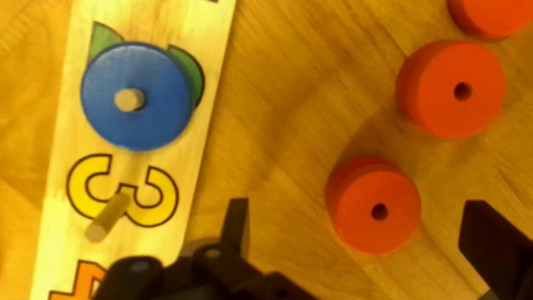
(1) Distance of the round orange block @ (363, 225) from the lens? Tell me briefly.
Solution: Roughly 0.163 meters from the viewpoint.
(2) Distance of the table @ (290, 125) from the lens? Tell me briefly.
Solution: Maybe 0.172 meters.
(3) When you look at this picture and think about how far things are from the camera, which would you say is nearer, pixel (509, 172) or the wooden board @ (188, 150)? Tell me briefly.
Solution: The wooden board @ (188, 150), I think.
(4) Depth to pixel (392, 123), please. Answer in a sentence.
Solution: It's about 0.177 meters away.
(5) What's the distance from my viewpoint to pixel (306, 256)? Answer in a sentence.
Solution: I'd say 0.186 meters.
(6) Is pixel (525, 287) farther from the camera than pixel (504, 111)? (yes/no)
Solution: no
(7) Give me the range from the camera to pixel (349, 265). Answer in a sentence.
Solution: The depth is 0.189 meters.
